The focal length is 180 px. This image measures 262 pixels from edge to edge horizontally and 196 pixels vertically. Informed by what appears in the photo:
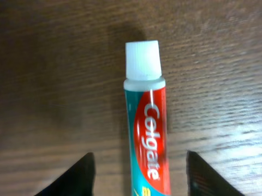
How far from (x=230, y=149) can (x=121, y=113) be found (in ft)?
0.251

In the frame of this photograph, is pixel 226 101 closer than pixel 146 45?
No

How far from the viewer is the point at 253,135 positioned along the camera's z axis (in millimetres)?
112

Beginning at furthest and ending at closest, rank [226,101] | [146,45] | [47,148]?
[47,148], [226,101], [146,45]

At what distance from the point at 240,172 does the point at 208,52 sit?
87mm

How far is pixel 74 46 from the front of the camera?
0.353 feet

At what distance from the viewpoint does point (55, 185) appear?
0.063 metres

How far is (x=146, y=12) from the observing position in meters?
0.098

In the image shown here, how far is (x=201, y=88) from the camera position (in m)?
0.107

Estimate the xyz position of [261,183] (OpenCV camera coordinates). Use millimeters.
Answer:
(92, 60, 121)

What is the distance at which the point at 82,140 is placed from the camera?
4.91 inches

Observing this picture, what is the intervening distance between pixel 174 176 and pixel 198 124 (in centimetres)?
4.3

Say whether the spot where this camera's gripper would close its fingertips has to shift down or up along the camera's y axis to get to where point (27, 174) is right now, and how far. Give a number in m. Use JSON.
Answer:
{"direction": "down", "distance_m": 0.024}

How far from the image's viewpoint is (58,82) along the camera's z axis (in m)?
0.115

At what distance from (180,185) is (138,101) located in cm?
7.9

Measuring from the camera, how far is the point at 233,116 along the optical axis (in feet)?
0.360

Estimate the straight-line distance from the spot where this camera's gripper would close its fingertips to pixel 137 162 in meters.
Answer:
0.008

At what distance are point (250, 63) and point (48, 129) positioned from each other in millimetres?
136

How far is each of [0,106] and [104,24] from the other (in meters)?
0.091

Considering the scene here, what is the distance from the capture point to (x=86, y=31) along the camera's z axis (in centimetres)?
10.5

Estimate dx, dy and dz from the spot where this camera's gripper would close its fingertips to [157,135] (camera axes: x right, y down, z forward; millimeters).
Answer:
(12, -14, 1)

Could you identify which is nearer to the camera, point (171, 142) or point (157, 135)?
point (157, 135)

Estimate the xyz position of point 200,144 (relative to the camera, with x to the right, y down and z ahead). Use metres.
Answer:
(0.046, 0.031, 0.117)

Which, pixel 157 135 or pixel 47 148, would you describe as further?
pixel 47 148

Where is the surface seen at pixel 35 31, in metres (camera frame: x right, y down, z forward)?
(-0.057, -0.040, 0.107)

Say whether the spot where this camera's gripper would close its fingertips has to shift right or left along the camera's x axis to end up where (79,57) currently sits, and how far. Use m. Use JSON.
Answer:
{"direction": "left", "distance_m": 0.034}

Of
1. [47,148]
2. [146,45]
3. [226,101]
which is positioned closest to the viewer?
[146,45]
